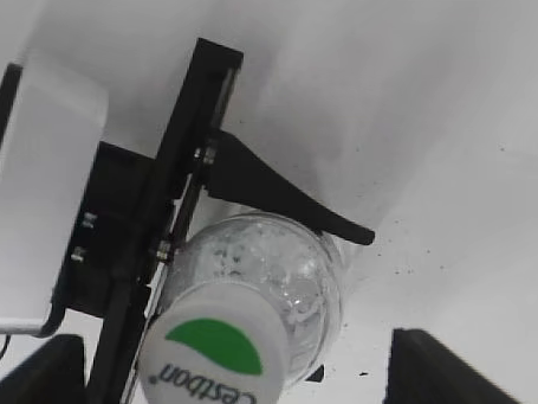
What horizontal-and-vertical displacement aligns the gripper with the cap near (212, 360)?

Left by 0.5cm, up by 0.3cm

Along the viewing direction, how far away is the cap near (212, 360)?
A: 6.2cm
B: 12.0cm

B

